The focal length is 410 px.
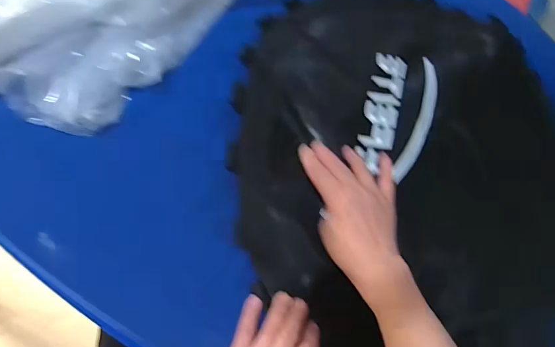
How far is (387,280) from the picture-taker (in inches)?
15.22

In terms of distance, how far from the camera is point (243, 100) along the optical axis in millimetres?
516

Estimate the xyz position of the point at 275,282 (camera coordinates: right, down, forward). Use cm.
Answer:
(0.0, 12.1, 44.1)

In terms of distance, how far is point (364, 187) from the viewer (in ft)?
1.508

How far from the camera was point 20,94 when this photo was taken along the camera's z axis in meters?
0.412

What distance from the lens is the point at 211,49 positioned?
21.20 inches

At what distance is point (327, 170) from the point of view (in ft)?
1.554

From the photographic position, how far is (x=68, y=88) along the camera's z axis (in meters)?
0.430

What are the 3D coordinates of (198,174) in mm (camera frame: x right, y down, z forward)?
(-90, 1, 458)

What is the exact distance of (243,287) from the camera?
43.9cm

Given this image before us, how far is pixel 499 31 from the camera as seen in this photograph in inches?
28.15
